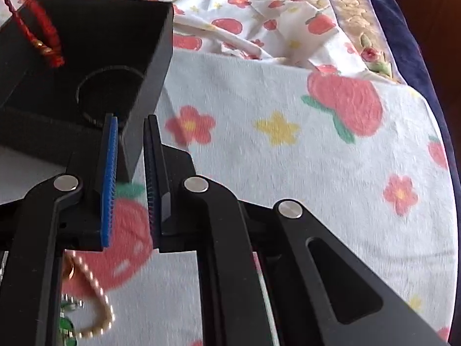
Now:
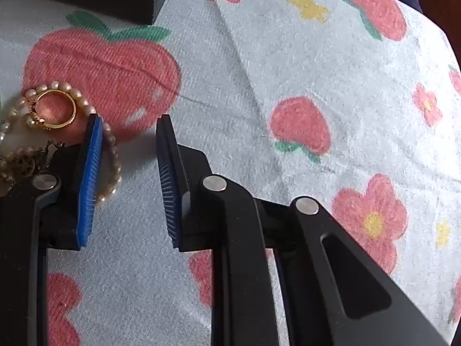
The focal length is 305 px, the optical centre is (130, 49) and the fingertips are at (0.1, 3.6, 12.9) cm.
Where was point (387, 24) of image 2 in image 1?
[361, 120]
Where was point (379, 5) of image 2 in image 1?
[354, 98]
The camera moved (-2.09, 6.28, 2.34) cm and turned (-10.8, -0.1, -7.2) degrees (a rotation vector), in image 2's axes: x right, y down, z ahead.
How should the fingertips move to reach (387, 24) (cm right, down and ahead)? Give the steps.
Same point in image 1: (361, 120)
Lens distortion: too large to triangulate
Depth by eye ≈ 17.5 cm
Right of the camera ≈ 20.2 cm
Down from the camera ≈ -1.9 cm
From the fingertips = (right, down, depth) - fingertips = (20.2, -1.9, 17.5) - (0.1, 3.6, 12.9) = (20.1, -5.5, 4.6) cm
Would closing now pinch that exact spot? no
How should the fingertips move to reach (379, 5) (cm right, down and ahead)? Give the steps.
Same point in image 1: (354, 98)
Lens distortion: too large to triangulate
Depth by eye ≈ 19.0 cm
Right of the camera ≈ 20.9 cm
Down from the camera ≈ -3.7 cm
From the fingertips = (right, down, depth) - fingertips = (20.9, -3.7, 19.0) - (0.1, 3.6, 12.9) = (20.8, -7.3, 6.1) cm
Would closing now pinch that exact spot? no
